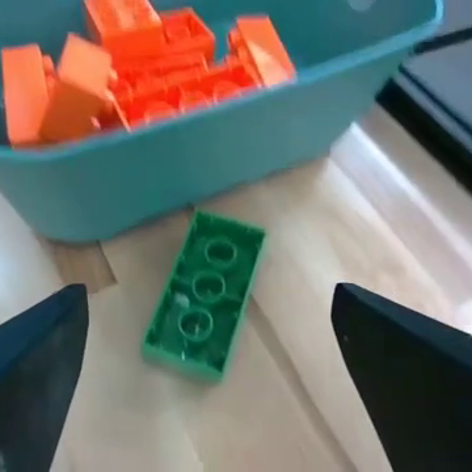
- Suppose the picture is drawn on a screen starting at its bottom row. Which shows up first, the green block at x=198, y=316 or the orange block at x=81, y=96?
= the green block
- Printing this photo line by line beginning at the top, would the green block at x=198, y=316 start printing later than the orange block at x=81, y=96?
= yes
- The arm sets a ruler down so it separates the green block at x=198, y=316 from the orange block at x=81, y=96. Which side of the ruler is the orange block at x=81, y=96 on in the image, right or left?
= left
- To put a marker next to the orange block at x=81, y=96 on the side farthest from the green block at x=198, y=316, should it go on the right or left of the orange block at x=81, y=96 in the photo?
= left
